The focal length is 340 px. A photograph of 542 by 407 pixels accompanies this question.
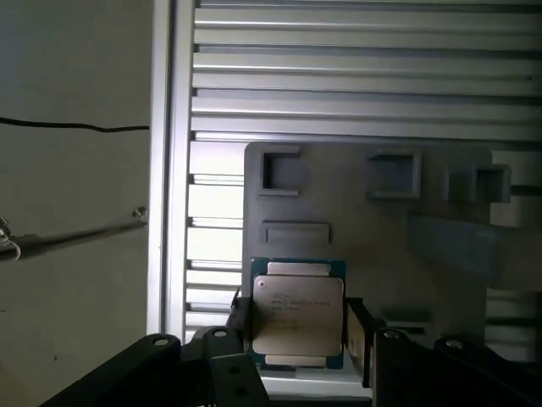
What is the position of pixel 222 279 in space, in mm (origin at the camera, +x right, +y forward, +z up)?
(-46, 310, -66)

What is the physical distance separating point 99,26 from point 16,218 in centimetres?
73.4

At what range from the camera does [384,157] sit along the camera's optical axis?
0.899 ft

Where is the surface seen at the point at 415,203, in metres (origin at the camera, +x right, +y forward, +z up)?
(0.126, 0.294, 0.004)

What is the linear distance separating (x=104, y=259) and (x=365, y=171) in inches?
44.06

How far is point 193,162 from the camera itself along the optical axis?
0.308m

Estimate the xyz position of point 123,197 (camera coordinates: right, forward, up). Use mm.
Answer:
(-515, 1156, 33)

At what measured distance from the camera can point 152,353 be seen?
0.098 meters

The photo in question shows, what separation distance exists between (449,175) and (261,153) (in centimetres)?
16.5

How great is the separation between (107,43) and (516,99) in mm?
1249

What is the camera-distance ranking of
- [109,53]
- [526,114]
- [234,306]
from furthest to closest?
[109,53] → [526,114] → [234,306]

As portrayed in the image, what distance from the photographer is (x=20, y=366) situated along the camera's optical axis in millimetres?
1201

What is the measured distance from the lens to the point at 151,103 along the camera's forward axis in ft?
1.008

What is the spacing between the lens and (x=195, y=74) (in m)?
0.305

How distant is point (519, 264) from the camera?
0.512 feet

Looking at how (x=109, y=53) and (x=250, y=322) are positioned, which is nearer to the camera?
(x=250, y=322)

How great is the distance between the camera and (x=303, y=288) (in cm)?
15.7

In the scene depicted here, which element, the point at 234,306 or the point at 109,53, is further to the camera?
the point at 109,53

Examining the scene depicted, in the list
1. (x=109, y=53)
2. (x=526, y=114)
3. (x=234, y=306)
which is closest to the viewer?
(x=234, y=306)

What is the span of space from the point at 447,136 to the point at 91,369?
53.65 inches

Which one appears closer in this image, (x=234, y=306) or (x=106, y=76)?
(x=234, y=306)

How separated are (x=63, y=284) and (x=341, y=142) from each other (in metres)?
1.234

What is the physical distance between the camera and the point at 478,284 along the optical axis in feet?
0.970
